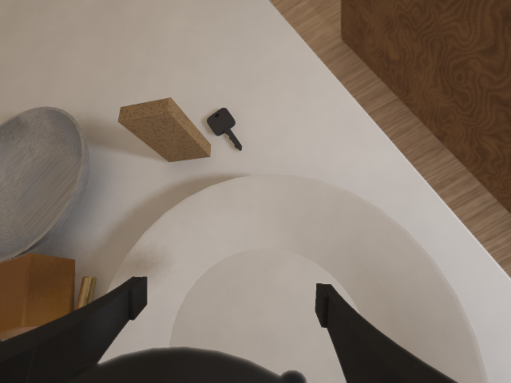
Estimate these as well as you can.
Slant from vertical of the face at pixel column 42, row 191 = 90 degrees
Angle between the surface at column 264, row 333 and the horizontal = 0 degrees
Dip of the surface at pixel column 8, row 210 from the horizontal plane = 32 degrees
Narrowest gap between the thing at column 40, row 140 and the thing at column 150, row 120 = 2.2 in
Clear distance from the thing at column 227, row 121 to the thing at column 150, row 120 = 0.4 in
